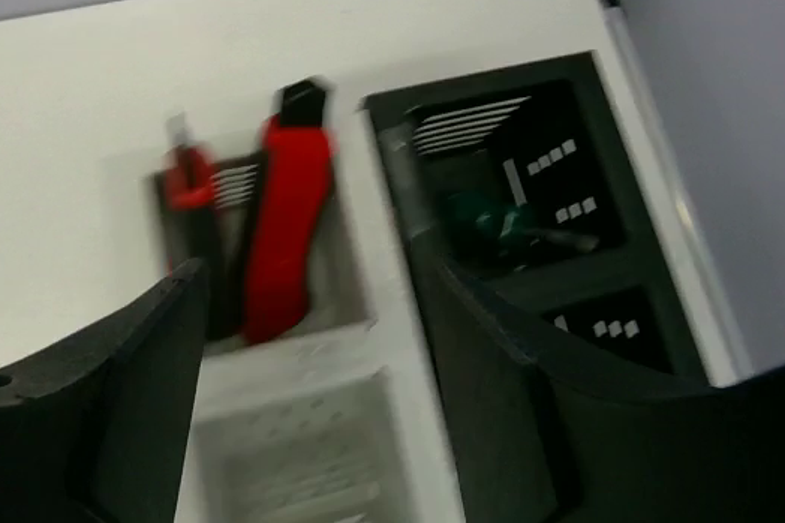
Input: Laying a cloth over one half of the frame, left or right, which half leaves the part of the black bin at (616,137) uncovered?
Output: left
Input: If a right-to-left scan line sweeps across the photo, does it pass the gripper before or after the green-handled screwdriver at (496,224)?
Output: after
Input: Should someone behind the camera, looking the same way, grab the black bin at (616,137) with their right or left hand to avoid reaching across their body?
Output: right
